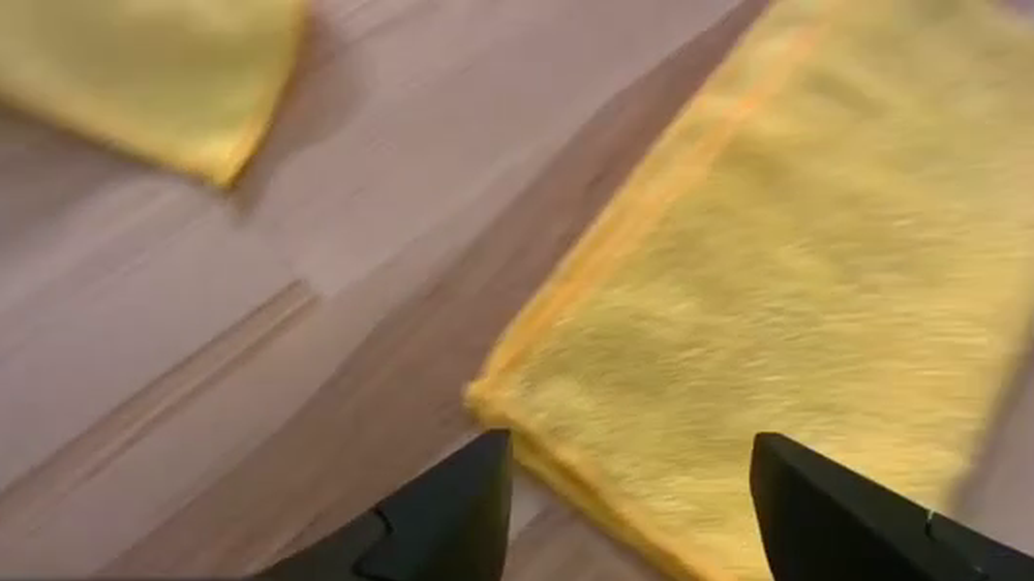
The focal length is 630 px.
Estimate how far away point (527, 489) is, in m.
0.187
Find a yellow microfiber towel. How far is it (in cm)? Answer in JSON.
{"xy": [796, 291], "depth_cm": 22.7}
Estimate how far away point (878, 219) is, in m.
0.244
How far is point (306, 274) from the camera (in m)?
0.187
